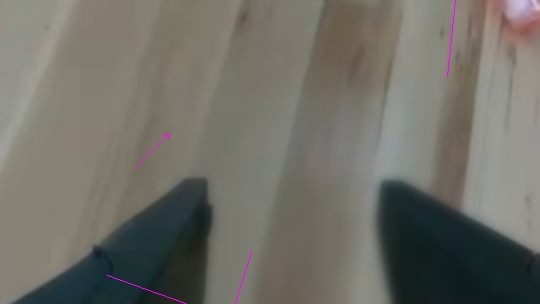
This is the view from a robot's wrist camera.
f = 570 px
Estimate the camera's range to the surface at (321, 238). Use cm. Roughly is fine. 27 cm
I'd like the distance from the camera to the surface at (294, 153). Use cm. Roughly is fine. 28 cm
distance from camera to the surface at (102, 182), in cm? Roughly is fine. 27 cm
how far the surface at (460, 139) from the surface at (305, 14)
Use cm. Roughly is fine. 10 cm
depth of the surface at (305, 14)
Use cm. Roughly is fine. 30 cm
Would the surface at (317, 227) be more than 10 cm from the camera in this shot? yes
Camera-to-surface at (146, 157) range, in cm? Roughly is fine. 28 cm
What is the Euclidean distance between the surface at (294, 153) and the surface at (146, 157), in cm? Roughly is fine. 7 cm
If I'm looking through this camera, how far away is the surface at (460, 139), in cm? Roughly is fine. 28 cm
